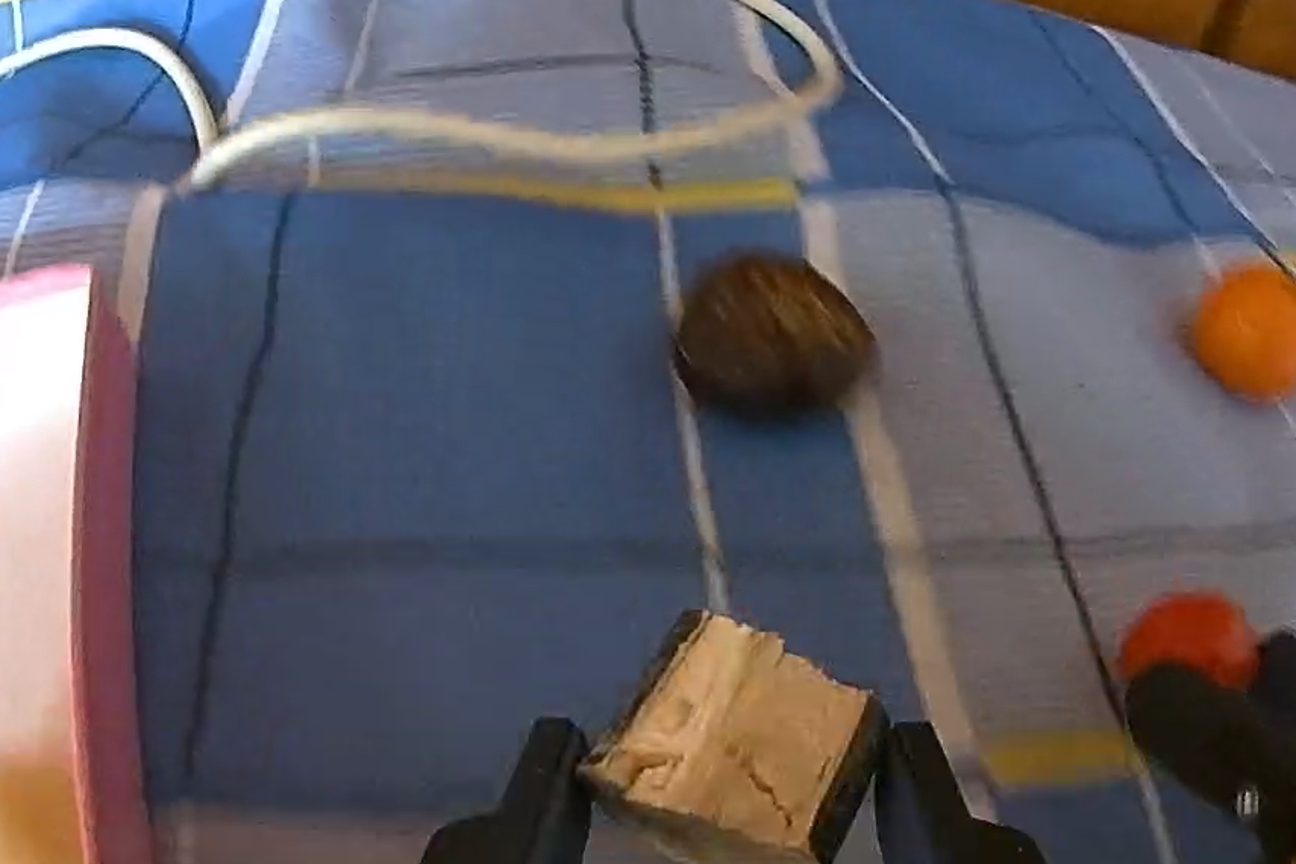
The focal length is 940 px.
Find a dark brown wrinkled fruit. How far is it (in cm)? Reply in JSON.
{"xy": [775, 337], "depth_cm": 19.0}
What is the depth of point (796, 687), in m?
0.11
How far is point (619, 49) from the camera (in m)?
0.25
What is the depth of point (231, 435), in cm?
17.4
